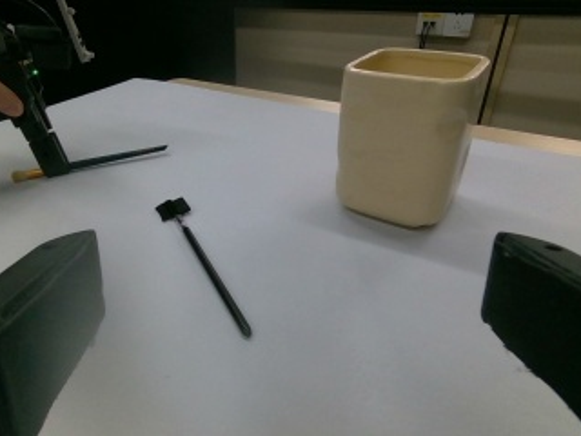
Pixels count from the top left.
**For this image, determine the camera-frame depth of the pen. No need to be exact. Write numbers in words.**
sixteen inches

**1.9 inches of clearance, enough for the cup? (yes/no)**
no

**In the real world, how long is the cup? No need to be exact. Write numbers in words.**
five inches

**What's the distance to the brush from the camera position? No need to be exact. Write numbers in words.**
eleven inches

